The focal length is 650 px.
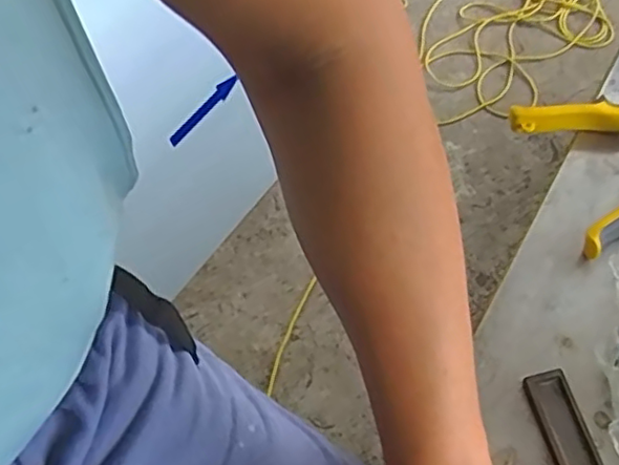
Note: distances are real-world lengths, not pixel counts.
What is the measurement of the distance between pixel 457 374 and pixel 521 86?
152.5 centimetres

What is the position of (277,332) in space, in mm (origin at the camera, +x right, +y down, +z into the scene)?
(-57, 212, 1346)

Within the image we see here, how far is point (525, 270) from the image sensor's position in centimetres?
48.0

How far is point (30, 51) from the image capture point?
245mm

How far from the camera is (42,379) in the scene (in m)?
0.33

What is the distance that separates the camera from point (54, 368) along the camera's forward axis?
0.33m

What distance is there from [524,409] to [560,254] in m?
0.14

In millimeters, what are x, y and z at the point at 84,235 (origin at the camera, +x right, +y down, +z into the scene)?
(-95, 4, 302)

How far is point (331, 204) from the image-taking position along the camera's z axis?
304 mm

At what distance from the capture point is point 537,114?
545 mm

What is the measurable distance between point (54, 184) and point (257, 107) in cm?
9.7

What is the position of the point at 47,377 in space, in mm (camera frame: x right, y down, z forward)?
(-123, 72, 327)

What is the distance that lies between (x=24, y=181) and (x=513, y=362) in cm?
31.8

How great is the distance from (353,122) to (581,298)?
0.890 ft

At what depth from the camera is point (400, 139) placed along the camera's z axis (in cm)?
28.4

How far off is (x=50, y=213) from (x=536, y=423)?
0.31m

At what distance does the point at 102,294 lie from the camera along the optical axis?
1.075 feet

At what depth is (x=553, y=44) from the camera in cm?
171.8
